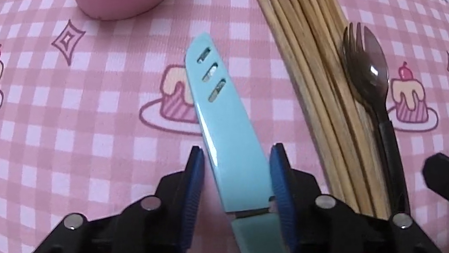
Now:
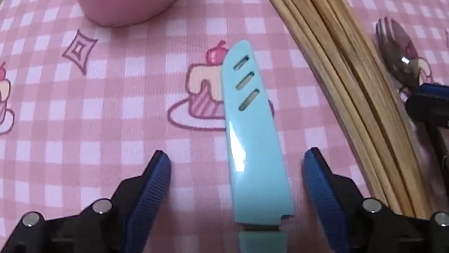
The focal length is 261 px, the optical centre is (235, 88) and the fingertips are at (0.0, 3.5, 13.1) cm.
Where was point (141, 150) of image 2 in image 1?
[111, 144]
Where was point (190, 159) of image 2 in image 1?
[155, 158]
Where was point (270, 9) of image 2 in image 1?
[258, 15]
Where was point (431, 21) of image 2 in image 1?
[434, 42]
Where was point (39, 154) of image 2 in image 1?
[21, 135]
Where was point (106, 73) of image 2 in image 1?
[89, 65]
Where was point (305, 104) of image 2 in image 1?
[278, 117]
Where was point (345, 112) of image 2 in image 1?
[320, 131]
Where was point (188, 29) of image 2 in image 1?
[172, 29]
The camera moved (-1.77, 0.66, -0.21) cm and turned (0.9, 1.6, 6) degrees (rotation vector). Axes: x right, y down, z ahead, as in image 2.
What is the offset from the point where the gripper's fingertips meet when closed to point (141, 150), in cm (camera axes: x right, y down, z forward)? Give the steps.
Same point in image 1: (111, 144)
Lens distortion: too large to triangulate
Depth by eye ≈ 12.3 cm
Right of the camera ≈ -4.7 cm
Down from the camera ≈ 3.1 cm
From the fingertips = (right, down, depth) − fingertips = (-4.7, 3.1, 12.3) − (0.0, 3.5, 13.1) = (-4.7, -0.4, -0.8) cm
Between the fingers? maybe
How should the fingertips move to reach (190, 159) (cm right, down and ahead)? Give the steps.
Same point in image 1: (155, 158)
Lens distortion: too large to triangulate
Depth by eye ≈ 12.4 cm
Right of the camera = (x − centre x) × depth / focal length = (190 − 235) × 12.4 / 261 = -2.1 cm
Down from the camera = (y − centre y) × depth / focal length = (159 − 88) × 12.4 / 261 = 3.4 cm
From the fingertips = (right, down, depth) − fingertips = (-2.1, 3.4, 12.4) − (0.0, 3.5, 13.1) = (-2.1, -0.1, -0.7) cm
Between the fingers? maybe
